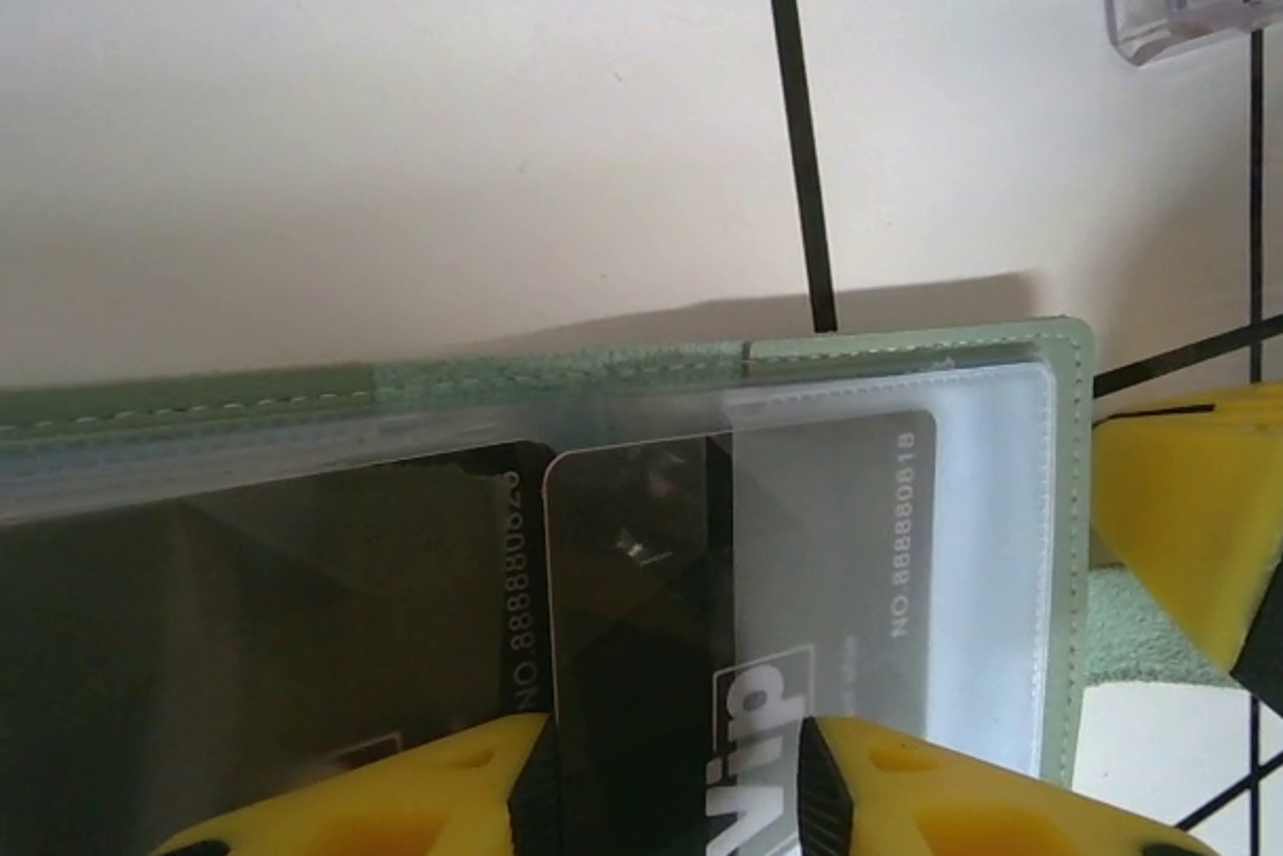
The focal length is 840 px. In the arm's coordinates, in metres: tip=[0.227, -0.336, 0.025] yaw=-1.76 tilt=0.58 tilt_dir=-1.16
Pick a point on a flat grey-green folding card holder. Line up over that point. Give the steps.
Flat grey-green folding card holder: at (904, 361)
Spot straight below the gripper: (674, 745)
Offset right in the image ≈ 0.037 m
Offset up in the image ≈ 0.043 m
Image right, in the arm's axes = (cos(yaw), sin(yaw)) = (cos(-1.76), sin(-1.76)) = (-0.188, -0.982)
Image up, in the arm's axes = (-sin(yaw), cos(yaw)) = (0.982, -0.188)
Move = offset right * image right + offset up * image up = 0.037 * (-0.188, -0.982) + 0.043 * (0.982, -0.188) = (0.035, -0.044) m
Target = tip + move = (0.227, -0.336) + (0.035, -0.044) = (0.262, -0.380) m
Distance to move = sqrt(0.035^2 + (-0.044)^2) = 0.056 m
Lined up already (within 0.02 m)? 0.056 >= 0.02, so no
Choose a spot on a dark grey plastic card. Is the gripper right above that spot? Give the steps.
Dark grey plastic card: at (654, 614)
Spot straight below the gripper: (674, 745)
Offset right in the image ≈ -0.002 m
Offset up in the image ≈ 0.016 m
Image right, in the arm's axes = (cos(yaw), sin(yaw)) = (cos(-1.76), sin(-1.76)) = (-0.188, -0.982)
Image up, in the arm's axes = (-sin(yaw), cos(yaw)) = (0.982, -0.188)
Move = offset right * image right + offset up * image up = -0.002 * (-0.188, -0.982) + 0.016 * (0.982, -0.188) = (0.016, -0.001) m
Target = tip + move = (0.227, -0.336) + (0.016, -0.001) = (0.243, -0.337) m
Distance to move = sqrt(0.016^2 + (-0.001)^2) = 0.016 m
Lined up (within 0.02 m)? 0.016 < 0.02, so yes
